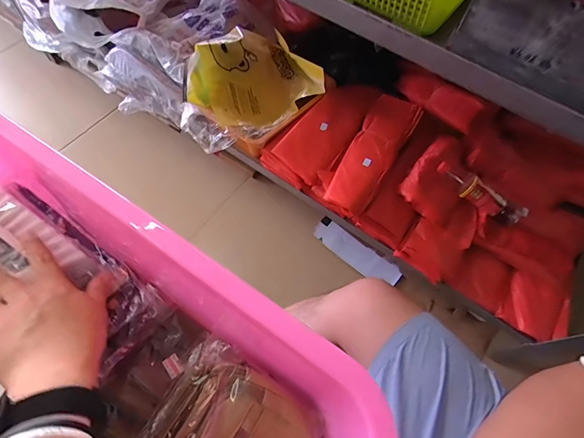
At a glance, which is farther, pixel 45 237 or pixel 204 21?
pixel 204 21

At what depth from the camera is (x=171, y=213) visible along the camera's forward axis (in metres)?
1.57

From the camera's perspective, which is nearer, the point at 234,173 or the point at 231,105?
the point at 231,105

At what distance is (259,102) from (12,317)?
2.705 ft

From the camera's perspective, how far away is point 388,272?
113.7 cm

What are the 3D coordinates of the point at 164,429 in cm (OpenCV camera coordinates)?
(-12.4, 20.5, 35.0)

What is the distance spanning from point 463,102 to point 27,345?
0.96 metres

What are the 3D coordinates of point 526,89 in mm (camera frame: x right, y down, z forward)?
(303, -168, 465)

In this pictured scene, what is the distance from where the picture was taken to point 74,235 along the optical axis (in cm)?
44.0

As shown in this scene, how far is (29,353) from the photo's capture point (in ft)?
0.92

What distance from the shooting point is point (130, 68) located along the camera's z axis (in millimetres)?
1042

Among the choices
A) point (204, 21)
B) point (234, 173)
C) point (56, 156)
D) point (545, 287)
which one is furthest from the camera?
point (234, 173)

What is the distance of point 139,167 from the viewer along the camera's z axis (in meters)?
1.46

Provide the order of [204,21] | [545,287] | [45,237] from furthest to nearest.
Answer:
1. [204,21]
2. [545,287]
3. [45,237]

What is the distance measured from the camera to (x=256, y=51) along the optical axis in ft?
3.46

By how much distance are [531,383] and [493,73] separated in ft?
1.24

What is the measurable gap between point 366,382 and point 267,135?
2.515ft

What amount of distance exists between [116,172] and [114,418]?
50.27 inches

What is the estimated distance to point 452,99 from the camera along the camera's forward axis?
2.968 feet

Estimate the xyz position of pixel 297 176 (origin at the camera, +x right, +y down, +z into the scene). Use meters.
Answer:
(0.015, -0.112, 0.938)

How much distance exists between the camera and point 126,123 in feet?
4.43

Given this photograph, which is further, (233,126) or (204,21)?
(204,21)

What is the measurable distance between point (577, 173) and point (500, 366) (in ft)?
1.91
